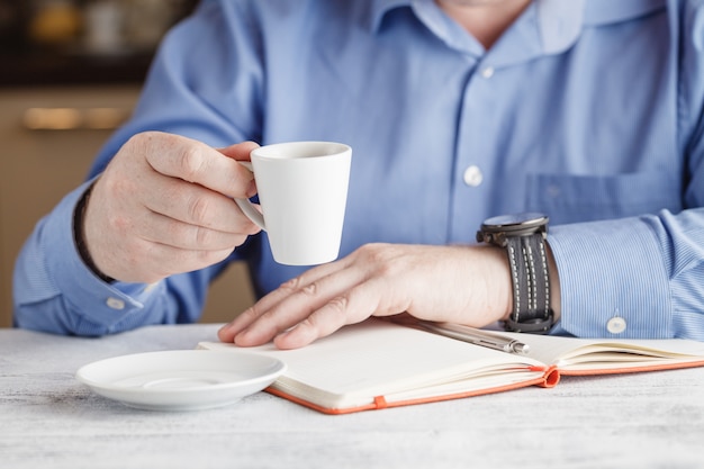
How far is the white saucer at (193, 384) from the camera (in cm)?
89.2
